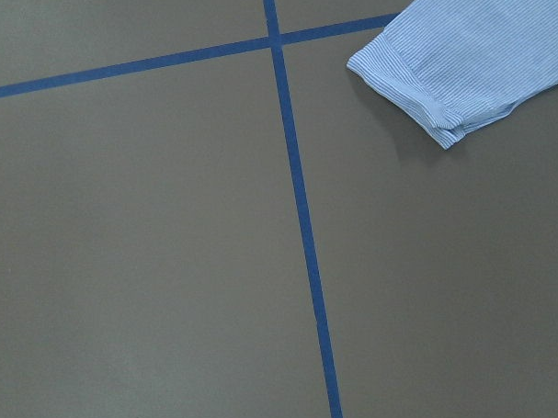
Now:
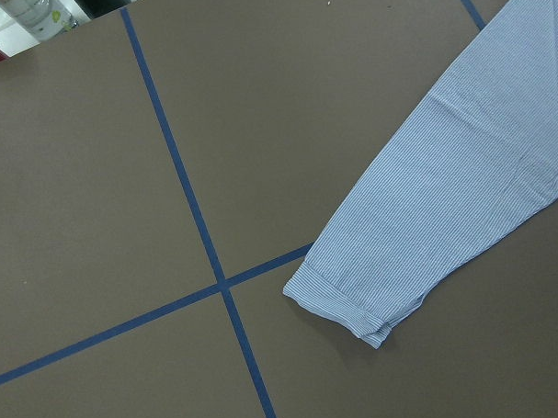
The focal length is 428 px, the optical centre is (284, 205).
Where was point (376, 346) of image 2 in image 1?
[446, 147]
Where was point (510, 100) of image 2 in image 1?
out of view
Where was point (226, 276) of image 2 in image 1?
[281, 31]
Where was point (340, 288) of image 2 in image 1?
[419, 74]
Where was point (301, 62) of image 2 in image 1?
out of view
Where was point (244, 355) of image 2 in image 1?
[284, 127]
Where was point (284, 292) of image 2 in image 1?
[349, 63]
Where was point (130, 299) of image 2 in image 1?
[158, 33]
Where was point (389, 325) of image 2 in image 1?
[464, 130]
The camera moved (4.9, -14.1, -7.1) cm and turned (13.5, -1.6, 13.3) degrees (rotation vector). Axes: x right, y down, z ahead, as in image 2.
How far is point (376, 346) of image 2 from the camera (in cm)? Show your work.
Match in image 1: (446, 147)
Lens distortion: small
With the camera's turn undone = (446, 147) rotated by (-13.5, 1.6, -13.3) degrees = (451, 210)
Parallax in y = 210 - 346 = -136 px
Pixels from centre = 210 - 205 = 5 px
Depth = (focal length · move down - pixels from centre · move ahead) / parallax = (428 · (-14.1) - 5 · (-7.1)) / (-136) = (-6034.8 - (-35.5)) / (-136) = -5999.3 / (-136) = 44.1 cm
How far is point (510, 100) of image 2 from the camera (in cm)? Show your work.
Match in image 1: out of view, so can't triangulate
Estimated depth ≈ 49.1 cm
